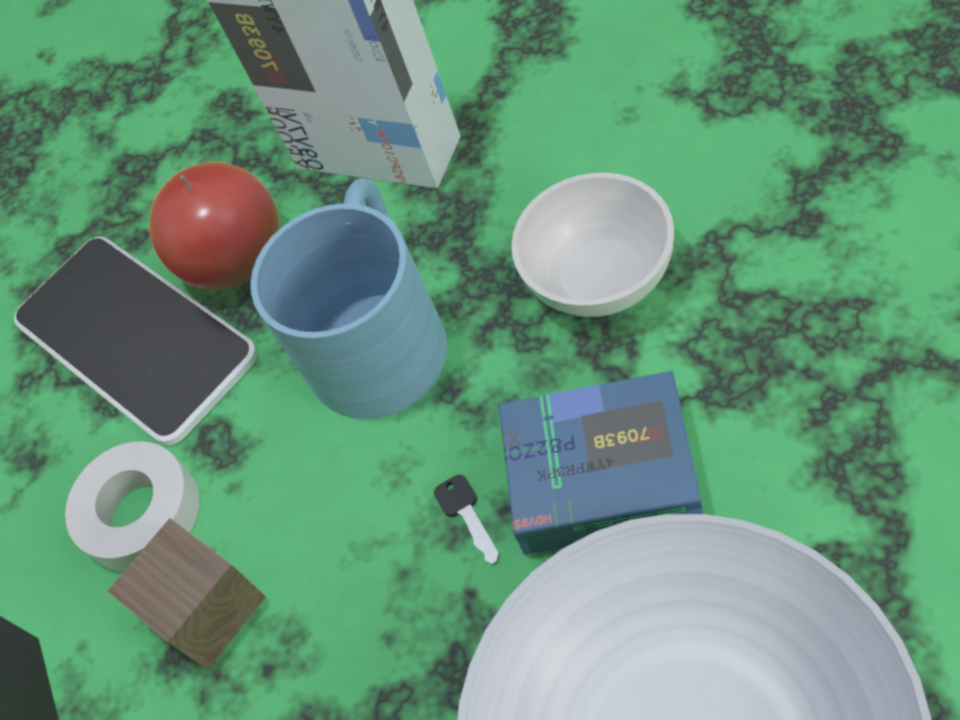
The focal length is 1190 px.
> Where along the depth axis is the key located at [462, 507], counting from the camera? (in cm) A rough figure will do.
Maybe 58 cm.
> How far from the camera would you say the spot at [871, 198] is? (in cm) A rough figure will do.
The camera is 62 cm from the spot at [871, 198].
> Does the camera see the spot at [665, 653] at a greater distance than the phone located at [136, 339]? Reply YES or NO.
NO
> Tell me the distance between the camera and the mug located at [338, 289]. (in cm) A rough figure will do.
Around 64 cm.
